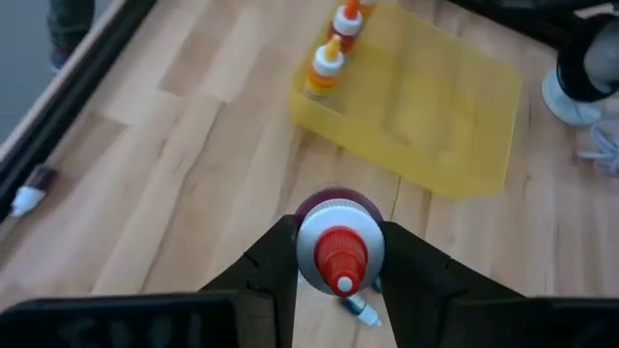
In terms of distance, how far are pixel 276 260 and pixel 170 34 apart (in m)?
0.398

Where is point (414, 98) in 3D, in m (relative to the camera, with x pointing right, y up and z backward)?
(0.140, 0.108, -0.429)

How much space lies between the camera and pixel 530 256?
1.274 feet

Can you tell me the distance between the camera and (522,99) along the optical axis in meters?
0.475

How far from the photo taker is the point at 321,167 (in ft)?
1.200

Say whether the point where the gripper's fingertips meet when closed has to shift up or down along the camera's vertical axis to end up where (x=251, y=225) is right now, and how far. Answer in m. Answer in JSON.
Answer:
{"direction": "down", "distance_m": 0.032}

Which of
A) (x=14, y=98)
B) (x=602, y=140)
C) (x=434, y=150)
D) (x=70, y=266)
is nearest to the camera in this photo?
(x=70, y=266)

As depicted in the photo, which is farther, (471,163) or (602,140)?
(602,140)

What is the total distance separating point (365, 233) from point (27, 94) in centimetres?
151.7

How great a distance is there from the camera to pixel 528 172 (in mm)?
430

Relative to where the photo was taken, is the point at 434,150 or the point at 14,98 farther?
the point at 14,98

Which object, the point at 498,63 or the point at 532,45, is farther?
the point at 532,45

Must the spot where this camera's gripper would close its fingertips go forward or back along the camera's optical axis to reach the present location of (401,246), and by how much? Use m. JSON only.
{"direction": "back", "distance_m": 0.025}

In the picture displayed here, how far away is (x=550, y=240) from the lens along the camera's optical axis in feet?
1.321

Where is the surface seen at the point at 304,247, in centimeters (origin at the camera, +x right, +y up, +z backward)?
(-0.2, -2.1, -9.1)

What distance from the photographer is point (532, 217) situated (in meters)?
0.408

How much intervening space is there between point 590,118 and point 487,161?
21.6 centimetres

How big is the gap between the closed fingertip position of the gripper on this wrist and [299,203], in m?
0.238

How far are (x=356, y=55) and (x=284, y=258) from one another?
0.408m

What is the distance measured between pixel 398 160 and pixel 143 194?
274 mm

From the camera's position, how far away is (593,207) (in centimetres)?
43.5

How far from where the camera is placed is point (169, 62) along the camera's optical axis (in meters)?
0.367

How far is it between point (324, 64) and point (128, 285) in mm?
275

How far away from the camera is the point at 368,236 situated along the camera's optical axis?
0.091 m

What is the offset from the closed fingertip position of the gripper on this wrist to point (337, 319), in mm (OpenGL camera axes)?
(15, -125, -207)

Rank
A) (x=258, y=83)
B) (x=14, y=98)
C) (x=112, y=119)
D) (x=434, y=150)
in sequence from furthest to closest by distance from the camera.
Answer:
(x=14, y=98)
(x=434, y=150)
(x=258, y=83)
(x=112, y=119)

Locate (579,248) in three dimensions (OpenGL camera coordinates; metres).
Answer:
(0.352, -0.095, -0.408)
